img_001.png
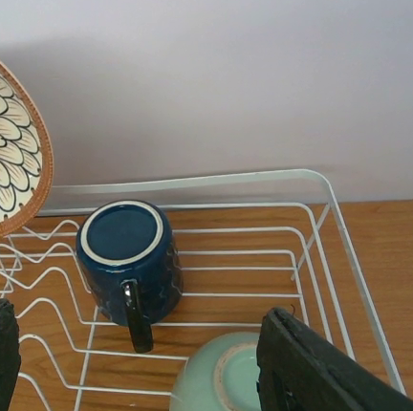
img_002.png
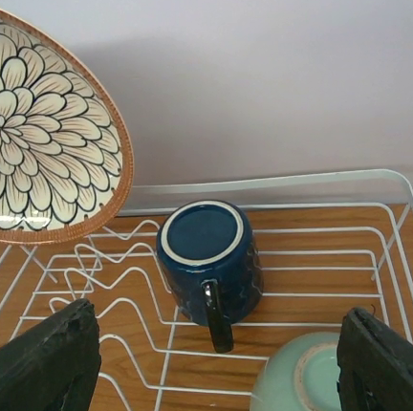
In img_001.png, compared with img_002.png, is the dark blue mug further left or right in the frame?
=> left
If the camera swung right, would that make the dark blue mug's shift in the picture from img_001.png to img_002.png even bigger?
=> no
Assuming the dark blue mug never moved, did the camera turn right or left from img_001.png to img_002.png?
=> left
